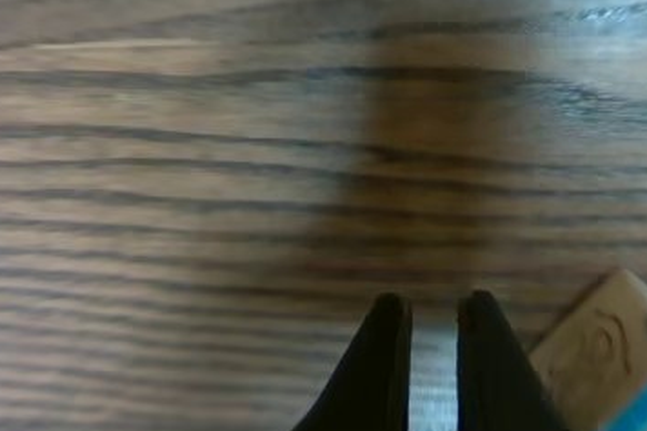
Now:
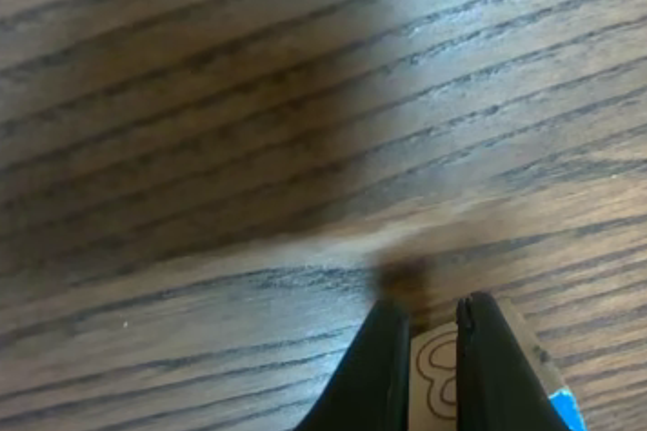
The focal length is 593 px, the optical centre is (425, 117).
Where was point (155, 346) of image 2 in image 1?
[383, 128]
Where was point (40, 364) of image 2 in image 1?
[271, 115]
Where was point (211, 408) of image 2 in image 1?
[420, 218]
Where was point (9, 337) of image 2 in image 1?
[252, 77]
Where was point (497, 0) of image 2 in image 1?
out of view
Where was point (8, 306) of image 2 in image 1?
[260, 43]
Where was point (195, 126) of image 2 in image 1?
out of view
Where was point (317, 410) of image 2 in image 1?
on the gripper
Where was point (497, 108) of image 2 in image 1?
out of view
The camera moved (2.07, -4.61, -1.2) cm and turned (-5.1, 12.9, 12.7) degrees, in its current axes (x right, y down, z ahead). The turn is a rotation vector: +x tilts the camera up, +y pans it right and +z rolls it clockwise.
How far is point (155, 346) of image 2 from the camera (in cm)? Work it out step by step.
Match in image 1: (383, 128)
Lens distortion: small
Corrected for the turn = (383, 128) rotated by (5.1, -12.9, -12.7) degrees = (243, 99)
Shift in y = 99 - 346 = -247 px
Pixels from centre = 99 - 117 = -18 px
Depth = (focal length * move down - pixels from centre * move ahead) / shift = (593 * (-4.61) - (-18) * (-1.2)) / (-247) = (-2733.73 - 21.6) / (-247) = -2755.33 / (-247) = 11.2 cm
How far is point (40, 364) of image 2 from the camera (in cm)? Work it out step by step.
Match in image 1: (271, 115)
Lens distortion: small
Corrected for the turn = (271, 115) rotated by (5.1, -12.9, -12.7) degrees = (115, 113)
Shift in y = 113 - 364 = -251 px
Pixels from centre = 113 - 117 = -4 px
Depth = (focal length * move down - pixels from centre * move ahead) / shift = (593 * (-4.61) - (-4) * (-1.2)) / (-251) = (-2733.73 - 4.8) / (-251) = -2738.53 / (-251) = 10.9 cm
